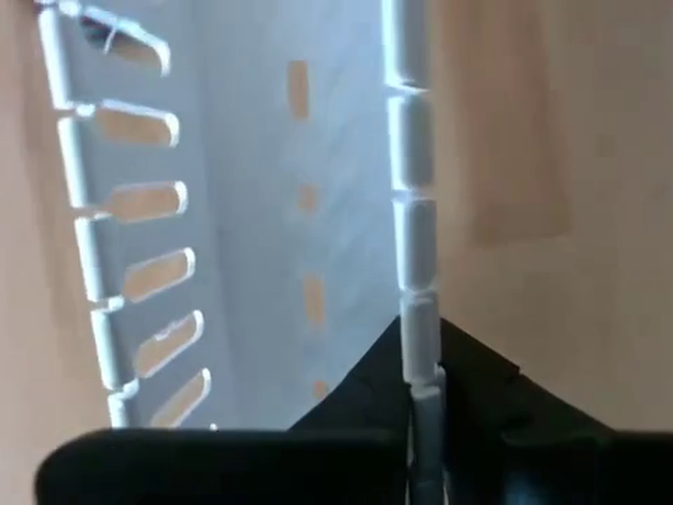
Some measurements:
### distance from camera to the white duct at (244, 211)?
16.0 centimetres.

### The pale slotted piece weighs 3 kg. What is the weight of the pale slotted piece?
The pale slotted piece weighs 3 kg.

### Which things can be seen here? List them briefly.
Slotted pale plastic piece, wood-toned surface, black gripper

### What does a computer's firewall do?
It monitors network traffic and blocks connections that its rules do not allow.

### If I'm looking through this camera, how far away is the spot at pixel (541, 153)?
14.6 centimetres.

### From this vantage point, how far off is the spot at pixel (558, 128)?
14.5 centimetres.

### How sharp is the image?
Somewhat blurry

### Is the spot at pixel (317, 389) nearer to the point the photo was taken from than the spot at pixel (403, 355)?
No.

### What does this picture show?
A pale slotted plastic piece with notched edges lies on a wood-toned surface, with black gripper parts at the bottom of the view.

